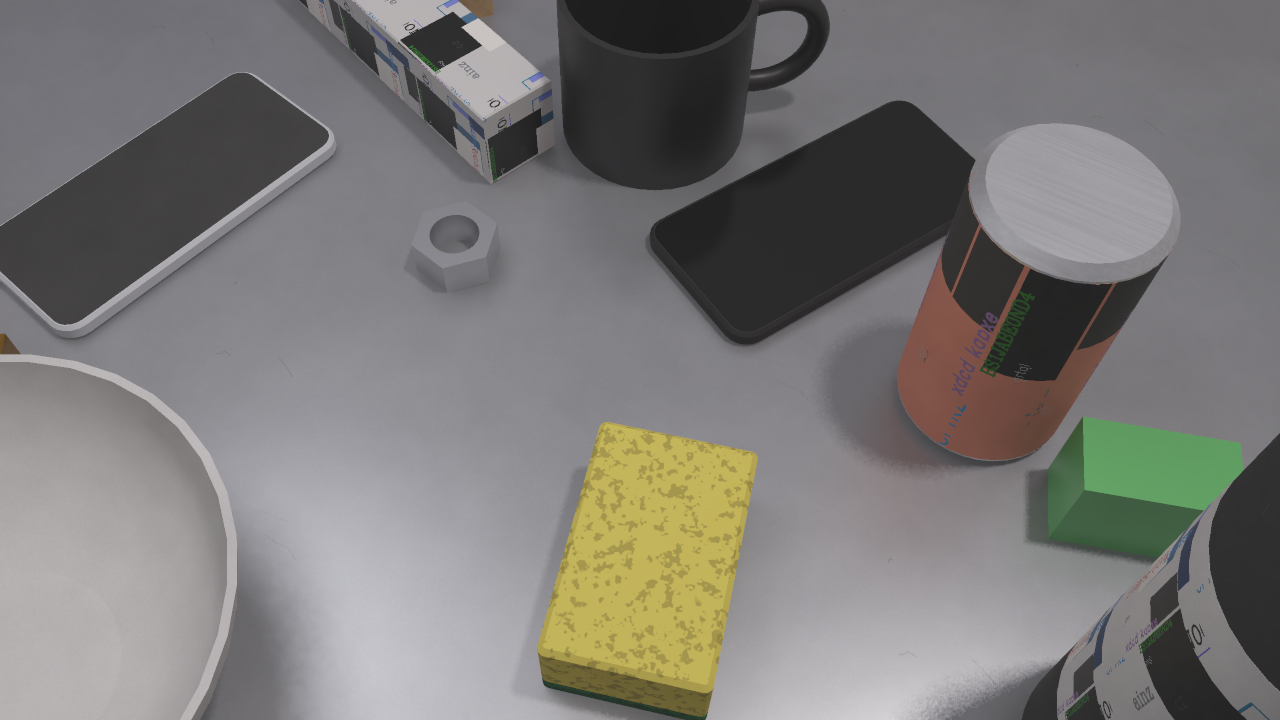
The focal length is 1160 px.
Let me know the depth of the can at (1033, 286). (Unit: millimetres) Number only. 360
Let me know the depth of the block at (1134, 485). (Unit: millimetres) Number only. 401
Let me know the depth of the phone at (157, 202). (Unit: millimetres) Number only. 504
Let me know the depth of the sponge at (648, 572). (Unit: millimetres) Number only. 385
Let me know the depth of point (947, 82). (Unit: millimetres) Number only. 565
